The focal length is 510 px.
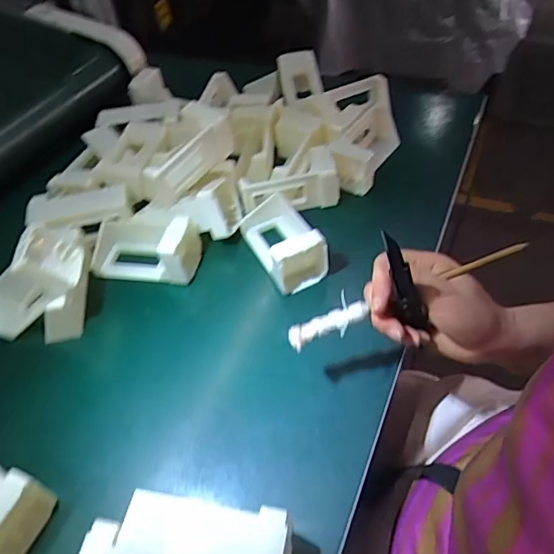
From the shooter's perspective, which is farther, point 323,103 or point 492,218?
point 492,218

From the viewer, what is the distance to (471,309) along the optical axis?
37.5cm

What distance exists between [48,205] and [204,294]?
0.203 m

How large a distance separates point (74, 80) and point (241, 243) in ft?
1.353

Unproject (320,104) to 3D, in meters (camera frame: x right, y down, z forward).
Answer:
(0.056, -0.222, 0.653)

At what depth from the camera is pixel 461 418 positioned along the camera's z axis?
49.1cm

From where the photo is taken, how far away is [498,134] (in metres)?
1.715

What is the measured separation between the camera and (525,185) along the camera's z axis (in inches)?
68.29

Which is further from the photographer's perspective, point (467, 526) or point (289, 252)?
point (289, 252)

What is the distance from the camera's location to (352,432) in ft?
1.362

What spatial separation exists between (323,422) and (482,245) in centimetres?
143.3

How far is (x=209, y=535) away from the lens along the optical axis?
12.97 inches

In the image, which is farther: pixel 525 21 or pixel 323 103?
pixel 525 21

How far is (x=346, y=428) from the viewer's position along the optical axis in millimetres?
419

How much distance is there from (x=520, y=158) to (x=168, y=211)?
61.42 inches

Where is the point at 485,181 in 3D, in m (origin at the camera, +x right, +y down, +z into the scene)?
(0.695, -0.316, 1.691)

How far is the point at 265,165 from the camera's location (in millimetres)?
583

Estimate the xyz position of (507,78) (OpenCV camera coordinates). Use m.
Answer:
(0.782, -0.675, 1.724)

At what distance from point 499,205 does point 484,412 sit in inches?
54.00

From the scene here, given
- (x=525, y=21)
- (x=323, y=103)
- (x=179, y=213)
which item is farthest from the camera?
(x=525, y=21)

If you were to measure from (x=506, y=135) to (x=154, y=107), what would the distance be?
142.8cm

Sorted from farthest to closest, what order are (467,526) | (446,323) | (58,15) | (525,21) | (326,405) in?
1. (525,21)
2. (58,15)
3. (326,405)
4. (446,323)
5. (467,526)

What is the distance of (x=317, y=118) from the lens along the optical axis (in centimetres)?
65.0
